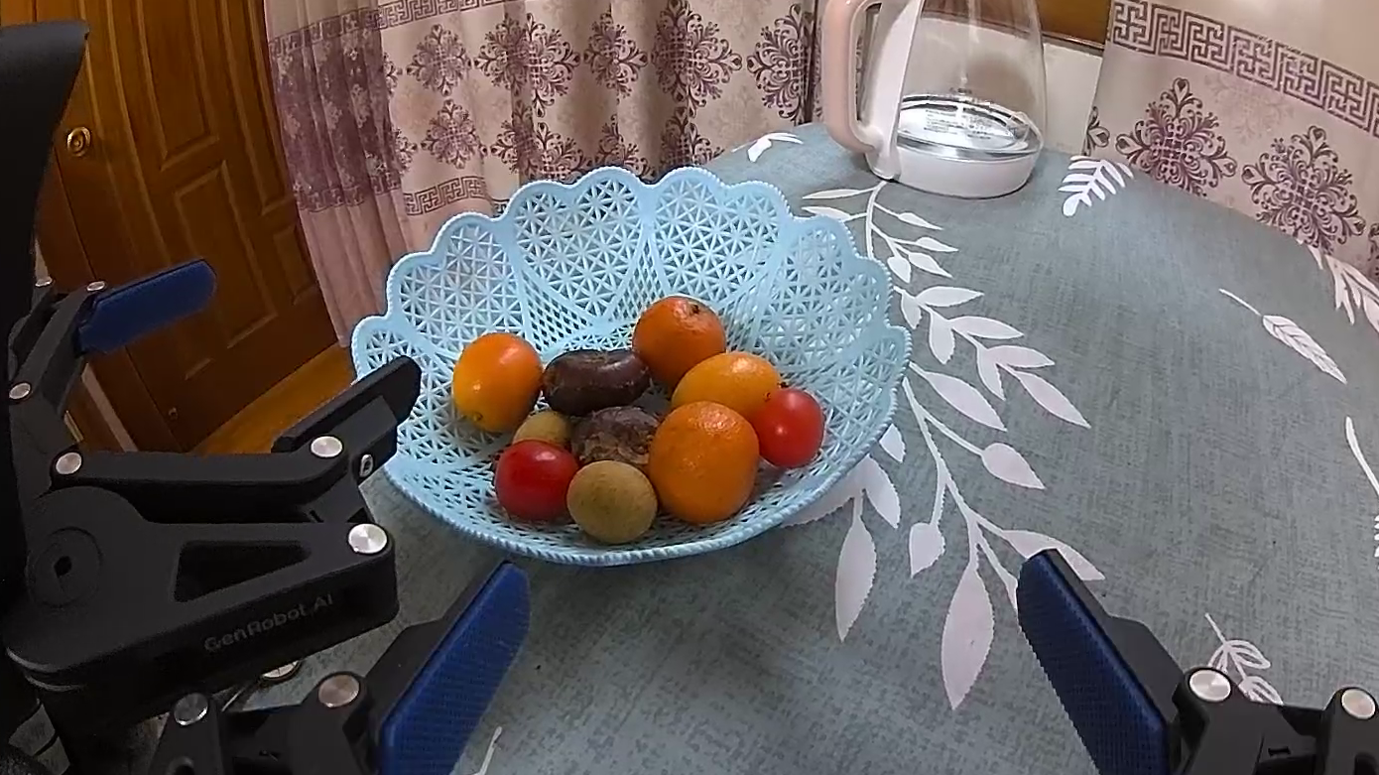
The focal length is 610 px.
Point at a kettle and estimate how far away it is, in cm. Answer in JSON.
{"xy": [940, 112], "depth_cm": 40.9}
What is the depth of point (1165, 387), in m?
0.268
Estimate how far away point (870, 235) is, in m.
0.369
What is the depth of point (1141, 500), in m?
0.220
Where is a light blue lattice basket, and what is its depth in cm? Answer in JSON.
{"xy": [566, 269], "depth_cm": 29.3}
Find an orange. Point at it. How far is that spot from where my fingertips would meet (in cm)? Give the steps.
Where the fingertips would meet: pixel (778, 553), depth ~ 12.9 cm
Orange: pixel (704, 449), depth ~ 18.7 cm
Ahead = object depth - fingertip depth = 18.7 - 12.9 = 5.8 cm
Right of the fingertips ~ -2.2 cm
Down from the fingertips ~ -1.7 cm
Straight-line distance = sqrt(ahead**2 + right**2 + down**2) = sqrt(5.8**2 + (-2.2)**2 + (-1.7)**2) = 6.4 cm
